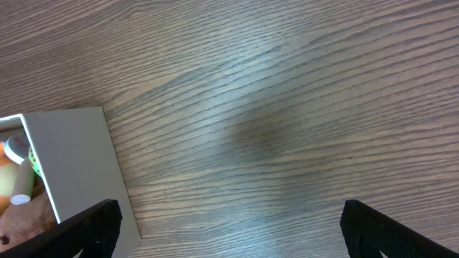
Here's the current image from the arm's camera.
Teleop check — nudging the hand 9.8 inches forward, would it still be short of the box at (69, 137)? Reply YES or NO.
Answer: NO
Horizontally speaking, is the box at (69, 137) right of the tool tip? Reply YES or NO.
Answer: NO
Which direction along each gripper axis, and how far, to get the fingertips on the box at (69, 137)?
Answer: left by 6.2 inches; down by 1.2 inches; forward by 5.1 inches
